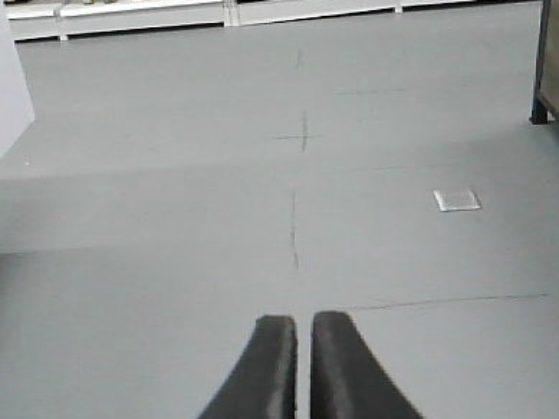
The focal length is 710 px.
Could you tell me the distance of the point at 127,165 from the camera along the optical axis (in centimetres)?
246.3

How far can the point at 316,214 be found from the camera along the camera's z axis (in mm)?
2050

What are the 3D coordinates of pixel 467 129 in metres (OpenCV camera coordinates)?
(0.653, -0.277, 2.461)

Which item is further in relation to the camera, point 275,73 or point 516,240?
point 275,73

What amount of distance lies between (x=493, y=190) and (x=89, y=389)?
1.24 m

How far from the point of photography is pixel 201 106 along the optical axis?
289.6 cm

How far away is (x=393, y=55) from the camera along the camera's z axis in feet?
10.70

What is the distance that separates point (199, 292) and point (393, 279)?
1.564 feet

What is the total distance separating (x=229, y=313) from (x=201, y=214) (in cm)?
50.0

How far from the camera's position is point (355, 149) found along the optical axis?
7.903ft

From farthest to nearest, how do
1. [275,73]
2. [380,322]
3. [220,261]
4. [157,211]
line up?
[275,73] → [157,211] → [220,261] → [380,322]

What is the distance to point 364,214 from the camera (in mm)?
2024

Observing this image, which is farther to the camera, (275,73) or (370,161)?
(275,73)

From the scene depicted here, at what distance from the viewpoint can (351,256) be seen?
184.2 cm

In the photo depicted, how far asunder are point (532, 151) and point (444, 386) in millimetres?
1123

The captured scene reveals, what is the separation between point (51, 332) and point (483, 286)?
101.5 centimetres

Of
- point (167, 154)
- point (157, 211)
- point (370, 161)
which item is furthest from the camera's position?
point (167, 154)

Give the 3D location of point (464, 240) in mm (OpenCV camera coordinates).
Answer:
(483, 81, 1856)

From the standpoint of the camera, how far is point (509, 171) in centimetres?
216.0

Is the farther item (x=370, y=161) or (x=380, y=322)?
(x=370, y=161)

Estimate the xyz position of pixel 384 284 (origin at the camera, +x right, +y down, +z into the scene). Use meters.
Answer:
(0.253, 0.183, 1.724)

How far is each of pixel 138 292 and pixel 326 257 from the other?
483mm

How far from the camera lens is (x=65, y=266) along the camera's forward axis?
6.333ft
